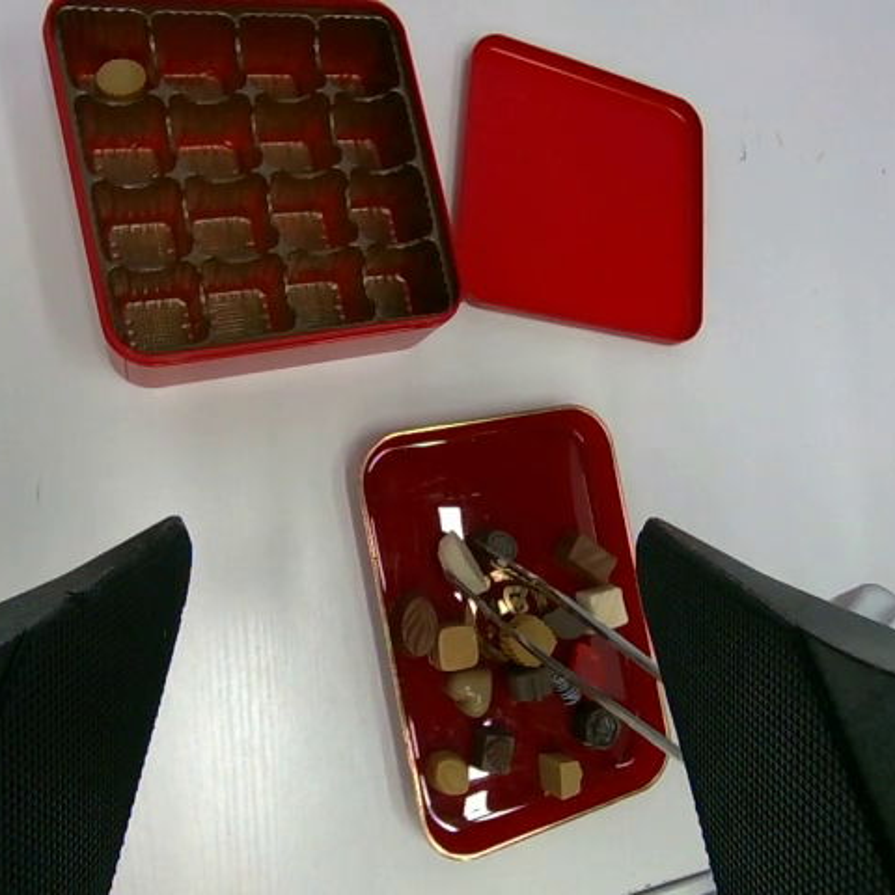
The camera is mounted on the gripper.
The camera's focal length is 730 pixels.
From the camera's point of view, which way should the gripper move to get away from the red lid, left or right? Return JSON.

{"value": "left"}

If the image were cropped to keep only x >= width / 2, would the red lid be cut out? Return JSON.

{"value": "no"}

